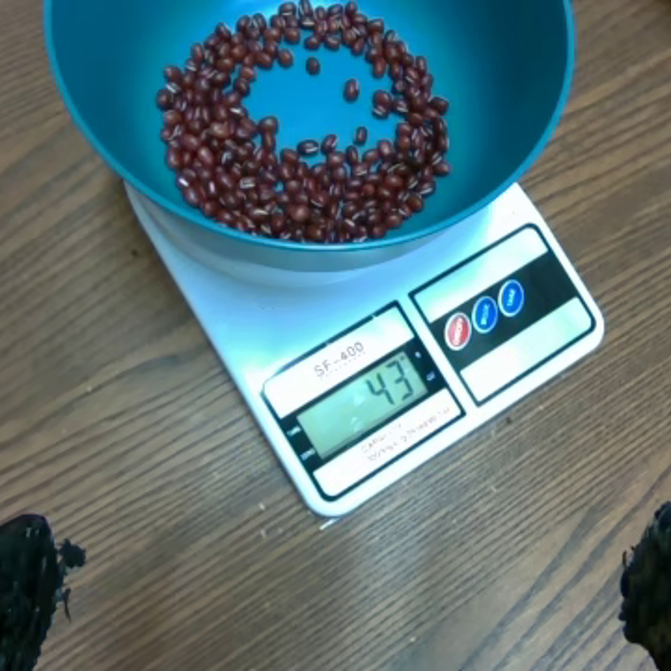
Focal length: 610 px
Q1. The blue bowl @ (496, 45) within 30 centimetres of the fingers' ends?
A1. yes

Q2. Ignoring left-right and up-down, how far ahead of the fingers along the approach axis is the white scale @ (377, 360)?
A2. Along where the gripper points, the separation between its tips and the white scale @ (377, 360) is 14.8 centimetres.

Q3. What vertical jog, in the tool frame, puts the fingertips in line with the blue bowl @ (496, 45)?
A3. In the gripper's own frame, the vertical correction needed to align with the blue bowl @ (496, 45) is 7.1 centimetres up.

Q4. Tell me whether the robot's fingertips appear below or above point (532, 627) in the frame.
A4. In the frame, the robot's fingertips are above point (532, 627).

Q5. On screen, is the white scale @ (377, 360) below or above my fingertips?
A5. The white scale @ (377, 360) appears above the fingertips in the image.

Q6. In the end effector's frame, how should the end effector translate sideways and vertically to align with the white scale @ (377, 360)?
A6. The in-plane displacement from the gripper axis to the white scale @ (377, 360) amounts to 0.9 centimetres to the right and 4.5 centimetres down.

